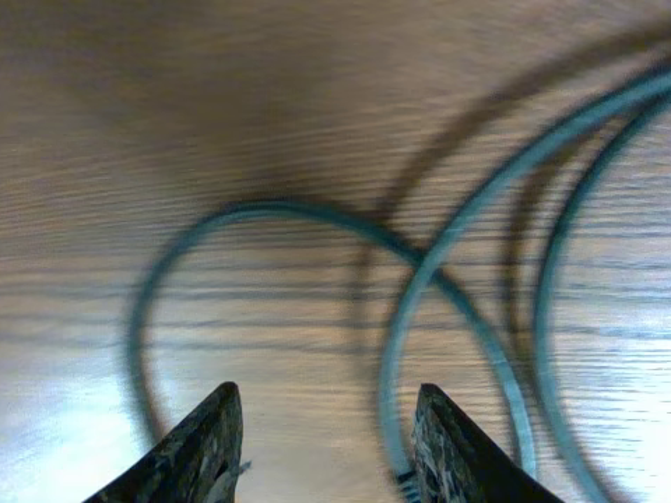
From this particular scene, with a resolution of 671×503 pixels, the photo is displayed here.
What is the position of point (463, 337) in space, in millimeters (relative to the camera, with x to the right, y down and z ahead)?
(39, 26, 140)

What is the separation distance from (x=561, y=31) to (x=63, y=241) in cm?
18.2

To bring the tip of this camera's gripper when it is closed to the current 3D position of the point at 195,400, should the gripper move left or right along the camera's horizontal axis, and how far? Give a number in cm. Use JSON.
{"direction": "left", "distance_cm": 5.2}

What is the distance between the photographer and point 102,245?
0.170 metres

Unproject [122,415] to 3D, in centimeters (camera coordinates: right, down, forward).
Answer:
(-8.8, 6.8, 18.4)

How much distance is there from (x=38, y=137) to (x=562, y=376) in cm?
19.9

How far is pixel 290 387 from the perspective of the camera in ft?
0.525

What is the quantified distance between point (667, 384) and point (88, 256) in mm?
196

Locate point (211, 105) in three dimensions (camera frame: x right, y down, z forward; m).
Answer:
(-0.040, -0.048, 0.147)

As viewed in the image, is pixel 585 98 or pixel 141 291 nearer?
pixel 585 98

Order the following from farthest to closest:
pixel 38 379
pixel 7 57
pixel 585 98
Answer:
pixel 38 379 → pixel 7 57 → pixel 585 98

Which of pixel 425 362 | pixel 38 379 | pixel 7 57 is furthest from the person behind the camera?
pixel 38 379

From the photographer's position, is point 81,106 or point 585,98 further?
point 81,106

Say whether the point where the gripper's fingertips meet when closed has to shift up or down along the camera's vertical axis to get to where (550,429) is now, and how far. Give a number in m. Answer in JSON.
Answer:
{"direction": "down", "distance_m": 0.020}

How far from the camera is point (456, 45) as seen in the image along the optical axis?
124 mm

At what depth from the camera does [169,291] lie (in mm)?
166

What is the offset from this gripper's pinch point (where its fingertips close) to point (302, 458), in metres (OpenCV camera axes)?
(-0.010, 0.041, 0.070)

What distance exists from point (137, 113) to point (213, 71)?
3.3 centimetres

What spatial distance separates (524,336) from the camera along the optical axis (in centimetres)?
13.5

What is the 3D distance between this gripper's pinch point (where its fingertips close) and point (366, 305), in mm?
55

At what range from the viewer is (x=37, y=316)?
0.612ft

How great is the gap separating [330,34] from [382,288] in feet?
0.256

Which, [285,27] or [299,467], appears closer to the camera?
[285,27]

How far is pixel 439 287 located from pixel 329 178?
1.87 inches

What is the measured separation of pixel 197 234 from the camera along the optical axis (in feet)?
0.517

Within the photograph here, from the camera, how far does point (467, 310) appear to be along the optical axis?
0.451 ft

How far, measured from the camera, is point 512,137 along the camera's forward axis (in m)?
0.125
